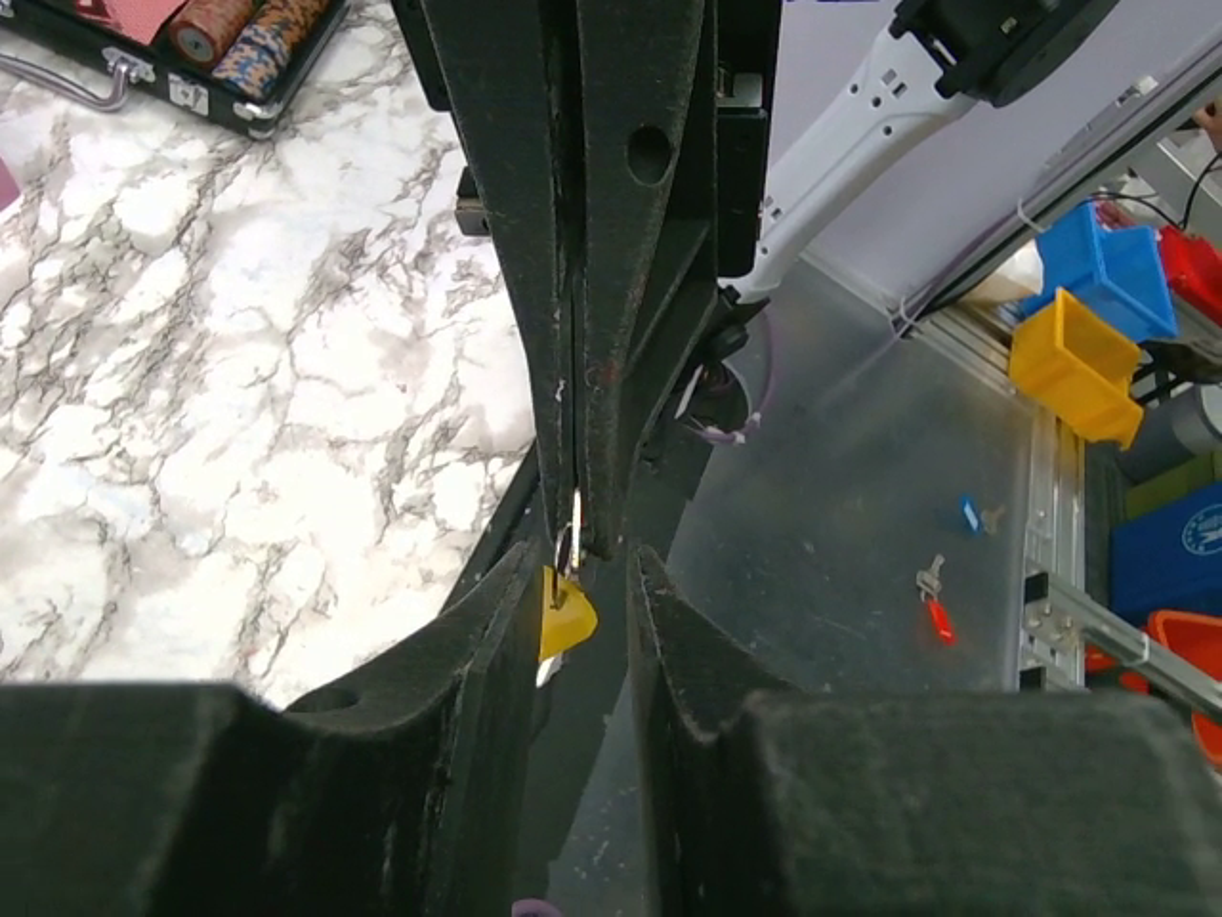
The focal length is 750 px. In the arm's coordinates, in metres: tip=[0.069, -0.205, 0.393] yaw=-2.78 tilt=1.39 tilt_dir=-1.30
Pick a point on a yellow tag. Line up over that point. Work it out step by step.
Yellow tag: at (569, 619)
Spot straight below the gripper: (352, 770)
Gap right in the image ≈ 0.007 m
Gap up in the image ≈ -0.004 m
Image right, in the arm's axes = (cos(yaw), sin(yaw)) = (cos(-2.78), sin(-2.78)) = (-0.935, -0.354)
Image up, in the arm's axes = (-sin(yaw), cos(yaw)) = (0.354, -0.935)
Move = gap right × image right + gap up × image up = 0.007 × (-0.935, -0.354) + (-0.004) × (0.354, -0.935) = (-0.008, 0.001) m
Target = tip + move = (0.069, -0.205) + (-0.008, 0.001) = (0.061, -0.204) m
Distance to move = √((-0.008)² + 0.001²) = 0.008 m
Lined up to begin with (within 0.02 m)? 0.008 < 0.02, so yes
